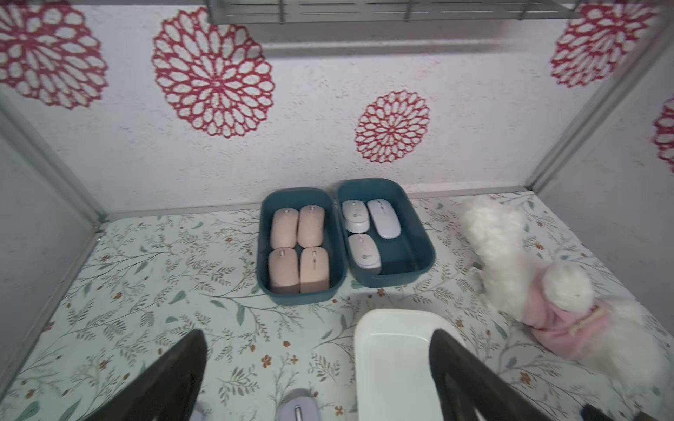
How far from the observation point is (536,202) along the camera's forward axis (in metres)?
0.60

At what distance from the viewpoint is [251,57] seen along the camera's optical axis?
415 millimetres

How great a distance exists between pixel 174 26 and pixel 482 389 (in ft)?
1.71

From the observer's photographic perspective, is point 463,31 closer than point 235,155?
Yes

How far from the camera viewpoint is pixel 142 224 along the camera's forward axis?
566 millimetres

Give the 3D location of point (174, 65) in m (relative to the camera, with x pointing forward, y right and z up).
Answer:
(0.410, -0.254, 0.235)

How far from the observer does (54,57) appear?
383 millimetres

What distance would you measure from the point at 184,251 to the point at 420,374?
0.51m

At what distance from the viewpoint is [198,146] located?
521 millimetres

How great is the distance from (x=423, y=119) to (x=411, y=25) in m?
0.18

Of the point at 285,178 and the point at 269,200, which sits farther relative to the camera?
the point at 285,178

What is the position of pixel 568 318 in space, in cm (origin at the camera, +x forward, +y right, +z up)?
(32.3, 34.1, -14.1)

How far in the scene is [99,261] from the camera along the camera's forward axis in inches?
19.77

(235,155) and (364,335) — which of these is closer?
(364,335)

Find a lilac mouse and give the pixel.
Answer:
(298, 410)

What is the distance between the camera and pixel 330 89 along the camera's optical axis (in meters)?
0.47

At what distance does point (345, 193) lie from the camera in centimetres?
57.7

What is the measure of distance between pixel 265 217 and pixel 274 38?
316 mm
